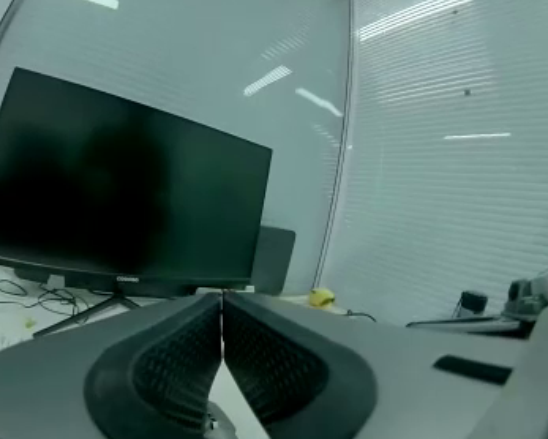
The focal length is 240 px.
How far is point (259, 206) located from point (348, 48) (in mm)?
1001

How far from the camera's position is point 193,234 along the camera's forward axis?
1.648 ft

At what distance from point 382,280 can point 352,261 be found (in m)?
0.141

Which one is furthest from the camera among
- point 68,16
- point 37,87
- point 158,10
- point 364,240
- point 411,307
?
point 364,240

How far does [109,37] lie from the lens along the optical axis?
0.409m

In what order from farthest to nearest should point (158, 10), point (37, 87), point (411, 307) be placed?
1. point (411, 307)
2. point (158, 10)
3. point (37, 87)

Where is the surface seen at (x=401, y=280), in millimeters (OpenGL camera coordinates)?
(439, -213, -808)

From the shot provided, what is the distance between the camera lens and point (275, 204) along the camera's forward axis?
837mm

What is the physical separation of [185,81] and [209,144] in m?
0.254

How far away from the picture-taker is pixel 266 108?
756 mm

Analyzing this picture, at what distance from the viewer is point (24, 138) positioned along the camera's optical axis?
250 mm

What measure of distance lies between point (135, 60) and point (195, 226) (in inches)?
18.63

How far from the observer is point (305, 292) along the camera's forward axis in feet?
3.283

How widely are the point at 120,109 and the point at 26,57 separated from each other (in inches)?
13.58

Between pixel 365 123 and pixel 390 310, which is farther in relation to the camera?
pixel 365 123

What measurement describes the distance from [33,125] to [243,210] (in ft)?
1.587

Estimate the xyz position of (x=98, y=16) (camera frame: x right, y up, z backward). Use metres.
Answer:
(-0.440, 0.530, -0.374)

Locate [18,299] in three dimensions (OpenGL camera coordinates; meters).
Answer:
(-0.498, -0.192, -0.311)

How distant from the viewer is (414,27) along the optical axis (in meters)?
0.781

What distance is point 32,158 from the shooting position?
0.266 metres

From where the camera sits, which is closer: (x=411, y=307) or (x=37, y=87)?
(x=37, y=87)

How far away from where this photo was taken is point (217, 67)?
620 mm

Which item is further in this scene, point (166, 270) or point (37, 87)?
point (166, 270)
